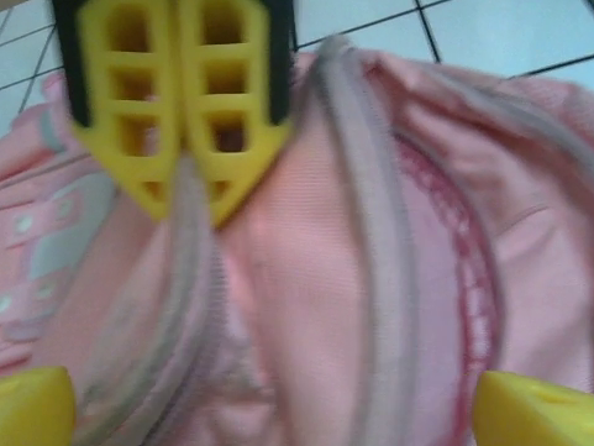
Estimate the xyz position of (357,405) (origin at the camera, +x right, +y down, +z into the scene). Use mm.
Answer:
(10, 32, 86)

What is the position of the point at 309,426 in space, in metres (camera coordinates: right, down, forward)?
(0.002, 0.037, 0.088)

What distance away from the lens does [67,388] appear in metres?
0.088

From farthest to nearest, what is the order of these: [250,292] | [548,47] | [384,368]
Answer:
[548,47], [250,292], [384,368]

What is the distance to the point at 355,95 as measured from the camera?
12.0 centimetres

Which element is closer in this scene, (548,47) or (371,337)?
(371,337)

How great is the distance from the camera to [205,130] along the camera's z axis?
116 millimetres

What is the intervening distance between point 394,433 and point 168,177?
0.248ft

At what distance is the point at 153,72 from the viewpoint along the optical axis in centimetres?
11.0

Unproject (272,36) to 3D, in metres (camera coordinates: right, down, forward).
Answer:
(-0.006, -0.041, 0.108)

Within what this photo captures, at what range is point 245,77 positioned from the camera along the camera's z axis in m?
0.116

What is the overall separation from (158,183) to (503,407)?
90mm

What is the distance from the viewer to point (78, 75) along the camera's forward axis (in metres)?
0.107

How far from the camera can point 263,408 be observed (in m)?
0.097

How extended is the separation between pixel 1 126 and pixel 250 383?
50.6 centimetres

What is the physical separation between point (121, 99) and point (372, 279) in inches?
2.82

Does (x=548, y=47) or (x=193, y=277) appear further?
(x=548, y=47)

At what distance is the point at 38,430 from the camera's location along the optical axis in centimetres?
7.8

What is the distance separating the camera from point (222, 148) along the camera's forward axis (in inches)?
4.88

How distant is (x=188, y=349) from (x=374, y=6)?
1.235 feet

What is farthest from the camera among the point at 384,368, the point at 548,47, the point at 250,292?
the point at 548,47

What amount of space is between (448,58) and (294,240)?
28.2 centimetres
